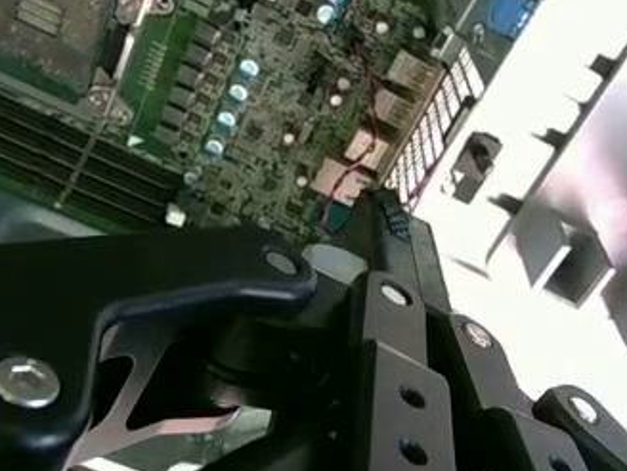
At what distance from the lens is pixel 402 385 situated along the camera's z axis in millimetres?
96

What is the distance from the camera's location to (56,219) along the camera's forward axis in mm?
384

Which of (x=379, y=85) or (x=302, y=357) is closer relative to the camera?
(x=302, y=357)

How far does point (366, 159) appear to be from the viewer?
1.090 ft

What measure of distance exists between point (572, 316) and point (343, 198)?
0.544 feet

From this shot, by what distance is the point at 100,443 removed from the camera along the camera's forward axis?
9.7 cm

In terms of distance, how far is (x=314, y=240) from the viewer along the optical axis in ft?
1.25

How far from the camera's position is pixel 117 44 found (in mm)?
343

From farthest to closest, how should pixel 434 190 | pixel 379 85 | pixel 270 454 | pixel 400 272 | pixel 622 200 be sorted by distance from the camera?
pixel 622 200 > pixel 379 85 > pixel 434 190 > pixel 400 272 > pixel 270 454

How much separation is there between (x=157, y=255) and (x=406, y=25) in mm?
252

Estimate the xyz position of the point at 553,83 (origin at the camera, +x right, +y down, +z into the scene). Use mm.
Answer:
(114, -72, 361)

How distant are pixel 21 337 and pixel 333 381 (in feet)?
0.14

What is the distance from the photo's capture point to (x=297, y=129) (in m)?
0.36

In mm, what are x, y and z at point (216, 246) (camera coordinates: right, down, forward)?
(-14, 2, 113)

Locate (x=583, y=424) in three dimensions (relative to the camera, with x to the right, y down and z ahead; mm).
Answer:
(41, 29, 113)

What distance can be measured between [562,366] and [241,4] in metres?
0.27

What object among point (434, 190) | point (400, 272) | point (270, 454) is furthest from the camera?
point (434, 190)

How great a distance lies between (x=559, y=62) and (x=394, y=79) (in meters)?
0.09

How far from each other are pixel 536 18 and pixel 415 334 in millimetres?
102

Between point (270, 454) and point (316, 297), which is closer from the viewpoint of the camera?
point (270, 454)

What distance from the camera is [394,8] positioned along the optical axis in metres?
0.33

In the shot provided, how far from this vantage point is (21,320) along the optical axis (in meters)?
0.08

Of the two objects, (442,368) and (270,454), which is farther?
(442,368)
